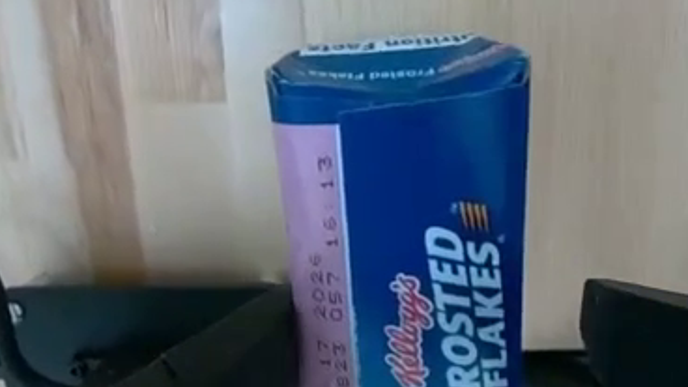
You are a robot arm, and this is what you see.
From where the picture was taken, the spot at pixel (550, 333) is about 9.6 in away.
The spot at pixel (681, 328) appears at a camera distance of 3.0 in.
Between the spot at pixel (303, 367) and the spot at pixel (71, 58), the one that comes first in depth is the spot at pixel (303, 367).
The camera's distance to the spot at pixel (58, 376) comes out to 10.7 in.
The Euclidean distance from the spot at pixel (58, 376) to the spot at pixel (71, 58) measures 5.4 in.
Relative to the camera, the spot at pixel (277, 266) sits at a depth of 11.1 in.
